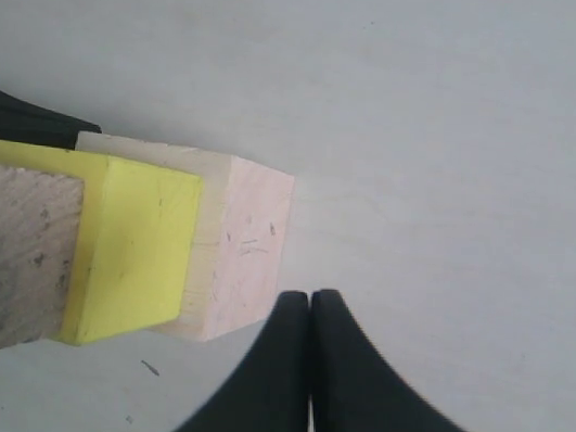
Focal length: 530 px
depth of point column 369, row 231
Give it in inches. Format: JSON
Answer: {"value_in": 11.0}
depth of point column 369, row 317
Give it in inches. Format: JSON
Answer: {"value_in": 10.9}
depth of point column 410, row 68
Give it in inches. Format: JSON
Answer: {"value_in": 10.8}
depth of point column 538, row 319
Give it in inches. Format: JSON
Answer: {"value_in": 9.8}
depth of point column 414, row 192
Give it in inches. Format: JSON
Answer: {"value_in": 10.7}
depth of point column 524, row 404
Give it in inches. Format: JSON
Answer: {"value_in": 9.9}
